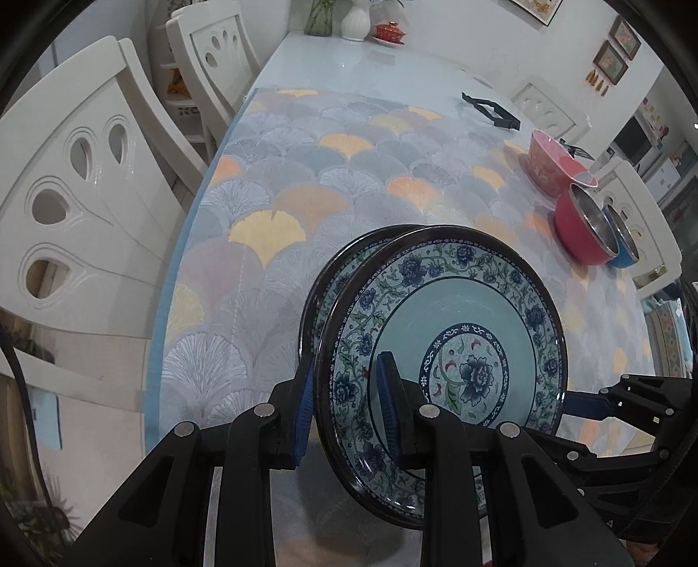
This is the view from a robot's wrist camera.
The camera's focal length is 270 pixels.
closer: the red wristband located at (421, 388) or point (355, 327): not in the image
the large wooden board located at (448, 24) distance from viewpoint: not in this picture
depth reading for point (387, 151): 27 cm
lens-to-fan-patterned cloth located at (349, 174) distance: 23 cm
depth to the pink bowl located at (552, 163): 28 cm
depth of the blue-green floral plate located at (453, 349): 14 cm
